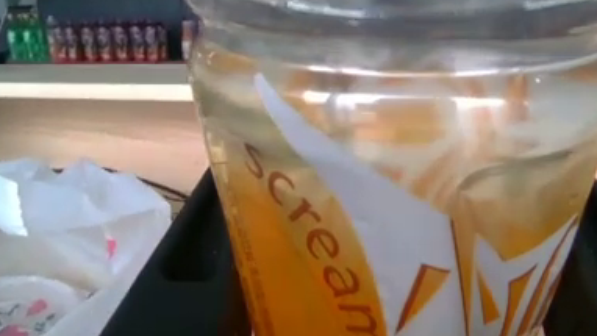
* **more remote of the spot at pixel column 163, row 46 and the spot at pixel column 108, row 108:** The spot at pixel column 163, row 46.
* **camera depth of the spot at pixel column 177, row 14:** 2.16 m.
* **d(the spot at pixel column 108, row 108, the spot at pixel column 132, row 189):** 0.31 m.
* **depth reading for the spot at pixel column 35, row 103:** 0.72 m.
* **the spot at pixel column 80, row 14 distance to camera:** 2.29 m.
* **the spot at pixel column 132, row 189 vs the spot at pixel column 30, row 33 closest:** The spot at pixel column 132, row 189.
* **the spot at pixel column 163, row 46–the spot at pixel column 177, row 14 distance:** 0.20 m.
